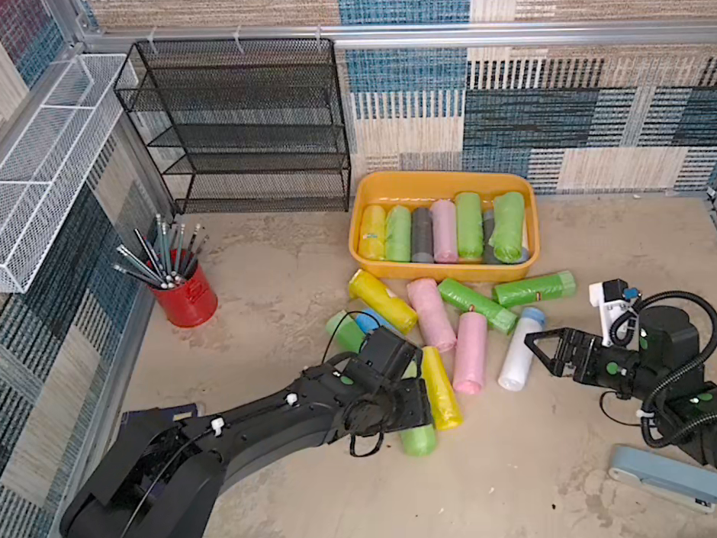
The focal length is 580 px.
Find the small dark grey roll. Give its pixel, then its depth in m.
(422, 219), 1.144 m
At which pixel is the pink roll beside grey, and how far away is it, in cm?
(444, 210), 114.4 cm
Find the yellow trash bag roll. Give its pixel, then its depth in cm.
(373, 227), 113.0 cm
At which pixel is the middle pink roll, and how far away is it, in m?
(471, 327), 0.994 m
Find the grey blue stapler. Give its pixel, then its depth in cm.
(699, 489), 79.6 cm
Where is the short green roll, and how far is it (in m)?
(500, 317), 1.005 m
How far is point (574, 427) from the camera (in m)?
0.91
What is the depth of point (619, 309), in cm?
78.2
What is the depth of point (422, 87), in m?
1.06
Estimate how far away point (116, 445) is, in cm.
47.0
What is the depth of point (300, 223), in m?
1.19
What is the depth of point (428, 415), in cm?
80.9
